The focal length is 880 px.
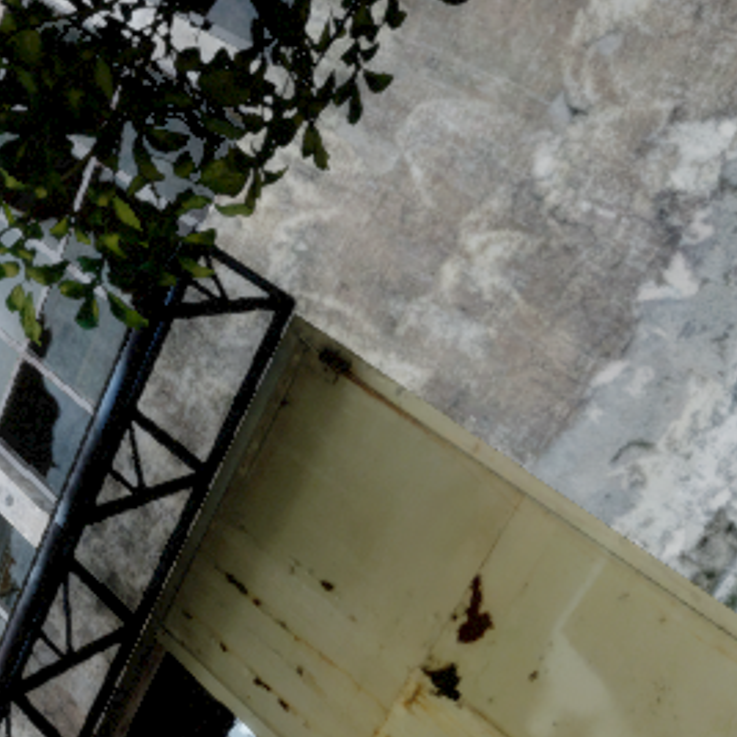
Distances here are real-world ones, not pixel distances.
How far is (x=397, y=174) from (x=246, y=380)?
1788mm

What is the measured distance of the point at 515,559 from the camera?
215 inches

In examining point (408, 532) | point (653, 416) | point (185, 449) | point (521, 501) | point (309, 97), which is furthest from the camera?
point (185, 449)

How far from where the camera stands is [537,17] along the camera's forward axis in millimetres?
5031

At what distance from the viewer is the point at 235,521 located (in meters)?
6.40

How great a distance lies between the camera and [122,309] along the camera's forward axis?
3.81 metres

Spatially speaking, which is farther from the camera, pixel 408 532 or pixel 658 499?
pixel 408 532

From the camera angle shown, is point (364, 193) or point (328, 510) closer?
point (364, 193)

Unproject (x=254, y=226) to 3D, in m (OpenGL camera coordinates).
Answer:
(-0.80, 1.00, -6.07)

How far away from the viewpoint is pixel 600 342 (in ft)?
16.8

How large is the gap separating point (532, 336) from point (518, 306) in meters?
0.20

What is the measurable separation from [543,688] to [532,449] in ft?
4.73

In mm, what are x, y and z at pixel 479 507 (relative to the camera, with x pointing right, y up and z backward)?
(676, -838, -5530)

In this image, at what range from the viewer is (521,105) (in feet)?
16.8

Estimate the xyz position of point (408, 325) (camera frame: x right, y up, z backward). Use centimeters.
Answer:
(25, 29, -563)

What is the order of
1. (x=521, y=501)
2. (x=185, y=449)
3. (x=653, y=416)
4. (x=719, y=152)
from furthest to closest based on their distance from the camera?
(x=185, y=449) → (x=521, y=501) → (x=653, y=416) → (x=719, y=152)

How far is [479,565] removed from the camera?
558 centimetres

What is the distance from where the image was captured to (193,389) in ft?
21.2

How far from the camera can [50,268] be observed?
362 centimetres

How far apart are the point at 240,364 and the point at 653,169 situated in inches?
120

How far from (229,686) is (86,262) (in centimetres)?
402

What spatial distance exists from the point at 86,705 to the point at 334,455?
333cm

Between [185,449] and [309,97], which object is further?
[185,449]
